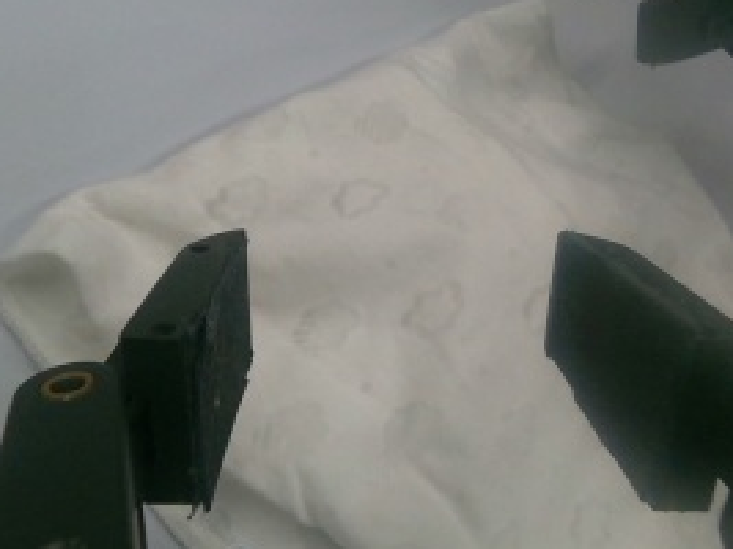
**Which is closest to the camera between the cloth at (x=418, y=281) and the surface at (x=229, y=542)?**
the surface at (x=229, y=542)

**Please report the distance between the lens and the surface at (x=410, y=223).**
18.9 cm

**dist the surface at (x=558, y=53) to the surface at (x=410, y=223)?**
19.5 cm

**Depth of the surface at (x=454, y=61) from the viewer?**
26.9 cm

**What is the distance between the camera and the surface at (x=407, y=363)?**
18.3 cm

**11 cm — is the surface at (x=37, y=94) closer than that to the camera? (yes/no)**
no

